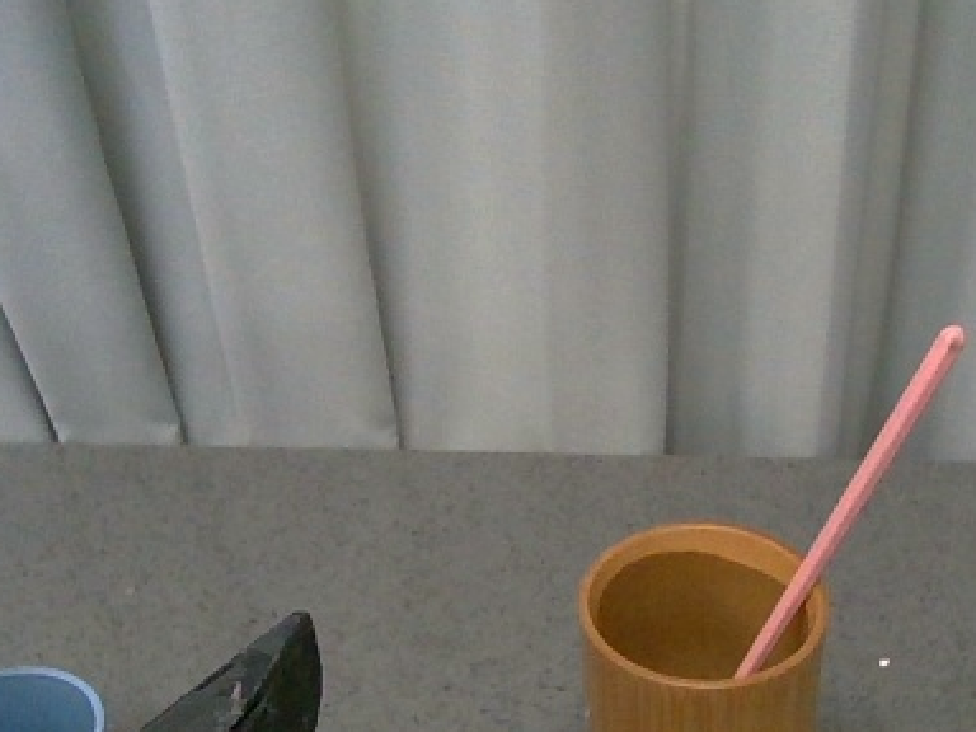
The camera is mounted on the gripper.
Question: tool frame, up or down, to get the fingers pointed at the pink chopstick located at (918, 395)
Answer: Go down.

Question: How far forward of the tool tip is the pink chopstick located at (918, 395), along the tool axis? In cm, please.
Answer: 17.5 centimeters in the pointing direction.

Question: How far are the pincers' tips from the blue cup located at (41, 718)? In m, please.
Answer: My estimate: 0.329 meters.

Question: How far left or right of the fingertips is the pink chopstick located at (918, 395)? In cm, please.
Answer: Probably 7.2 centimeters right.

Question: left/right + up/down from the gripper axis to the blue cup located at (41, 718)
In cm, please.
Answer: Move the gripper 21.0 centimeters left and 19.1 centimeters down.

